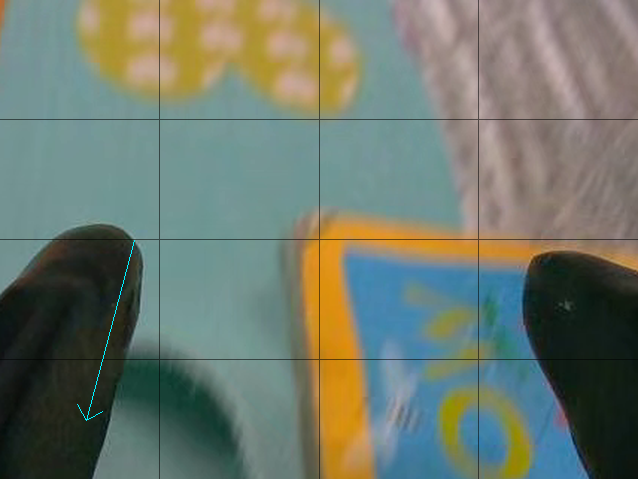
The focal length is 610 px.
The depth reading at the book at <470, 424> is 0.18 m.
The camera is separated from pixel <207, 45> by 0.26 m.
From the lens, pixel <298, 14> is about 0.29 m away.
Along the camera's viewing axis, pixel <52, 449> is 0.07 m out.
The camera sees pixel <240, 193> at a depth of 0.21 m.
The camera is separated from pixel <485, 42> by 0.33 m.
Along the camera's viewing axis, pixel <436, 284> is 0.21 m out.
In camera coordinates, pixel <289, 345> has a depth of 0.18 m.
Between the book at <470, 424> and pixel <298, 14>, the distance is 0.20 m.
